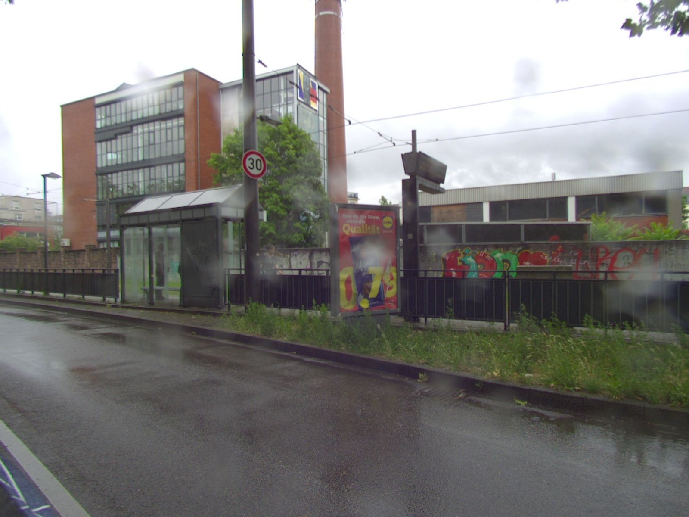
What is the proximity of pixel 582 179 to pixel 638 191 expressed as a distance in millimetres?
2406

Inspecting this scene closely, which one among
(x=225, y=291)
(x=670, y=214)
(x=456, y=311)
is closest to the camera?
(x=456, y=311)

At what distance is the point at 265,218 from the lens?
39.3 feet

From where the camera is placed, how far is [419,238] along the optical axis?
26.2 feet

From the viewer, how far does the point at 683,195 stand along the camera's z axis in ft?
62.9

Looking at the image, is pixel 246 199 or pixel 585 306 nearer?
pixel 585 306

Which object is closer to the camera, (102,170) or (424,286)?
(424,286)

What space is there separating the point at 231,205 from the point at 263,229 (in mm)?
20312

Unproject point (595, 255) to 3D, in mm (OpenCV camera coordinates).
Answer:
(9106, -104, 15550)

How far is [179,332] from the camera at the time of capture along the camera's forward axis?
30.7 feet

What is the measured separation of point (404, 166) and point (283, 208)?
27292 millimetres

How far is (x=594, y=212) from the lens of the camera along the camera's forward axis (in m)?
20.9

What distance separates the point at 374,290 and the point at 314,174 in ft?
88.9

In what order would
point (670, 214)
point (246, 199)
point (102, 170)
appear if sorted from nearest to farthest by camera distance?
point (246, 199), point (670, 214), point (102, 170)

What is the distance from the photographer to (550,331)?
679 cm

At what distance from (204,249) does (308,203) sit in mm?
22750

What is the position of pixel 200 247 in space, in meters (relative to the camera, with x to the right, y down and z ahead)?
(-3.64, -0.28, 10.80)

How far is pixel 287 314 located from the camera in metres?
8.99

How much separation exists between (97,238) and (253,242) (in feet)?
72.1

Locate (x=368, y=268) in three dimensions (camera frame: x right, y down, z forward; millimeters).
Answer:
(421, 167, 7408)

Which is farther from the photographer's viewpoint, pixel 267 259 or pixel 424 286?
pixel 267 259

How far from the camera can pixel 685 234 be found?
17.1 metres

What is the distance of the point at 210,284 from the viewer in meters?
10.7
